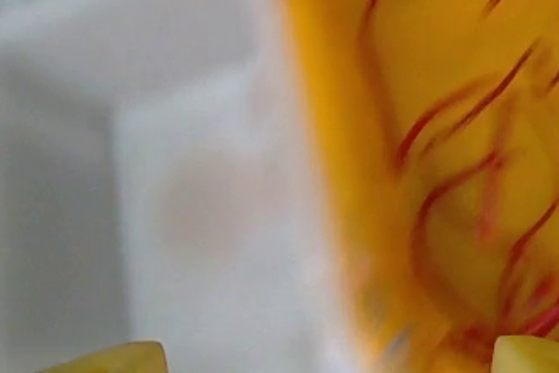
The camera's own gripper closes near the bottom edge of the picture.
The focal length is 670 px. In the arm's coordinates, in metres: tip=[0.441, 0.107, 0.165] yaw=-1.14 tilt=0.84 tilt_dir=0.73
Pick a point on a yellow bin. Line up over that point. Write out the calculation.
Yellow bin: pixel (317, 101)
Spot straight below the gripper: (443, 365)
Gap right in the picture ≈ -0.024 m
Gap up in the picture ≈ 0.069 m
Picture right, in the arm's axes = (cos(yaw), sin(yaw)) = (cos(-1.14), sin(-1.14)) = (0.418, -0.909)
Picture up, in the arm's axes = (-sin(yaw), cos(yaw)) = (0.909, 0.418)
Move = gap right × picture right + gap up × picture up = -0.024 × (0.418, -0.909) + 0.069 × (0.909, 0.418) = (0.053, 0.051) m
Goal = tip + move = (0.441, 0.107) + (0.053, 0.051) = (0.494, 0.158) m
Length of the move = √(0.053² + 0.051²) = 0.074 m
Lined up already (within 0.02 m)? 0.074 ≥ 0.02, so no
